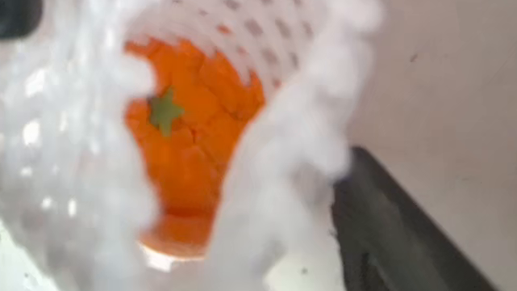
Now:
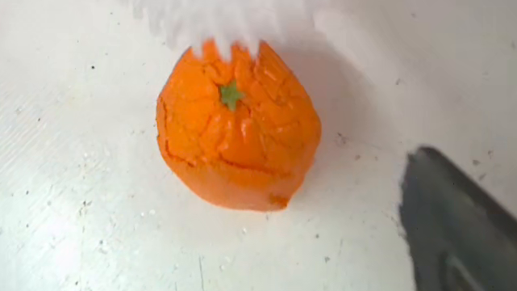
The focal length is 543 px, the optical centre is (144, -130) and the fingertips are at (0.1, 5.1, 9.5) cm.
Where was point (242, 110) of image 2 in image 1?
[182, 134]
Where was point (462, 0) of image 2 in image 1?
out of view
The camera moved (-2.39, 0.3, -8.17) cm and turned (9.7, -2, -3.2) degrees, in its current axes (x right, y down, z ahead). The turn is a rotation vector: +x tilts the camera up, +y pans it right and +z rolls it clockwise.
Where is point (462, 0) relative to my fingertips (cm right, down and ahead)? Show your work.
In image 1: out of view, so can't triangulate
Depth ≈ 25.3 cm
Right of the camera ≈ 14.9 cm
Down from the camera ≈ 5.6 cm
Offset = (right, down, depth) - fingertips = (14.9, 5.6, 25.3) - (0.1, 5.1, 9.5) = (14.8, 0.5, 15.8) cm
Between the fingers? no
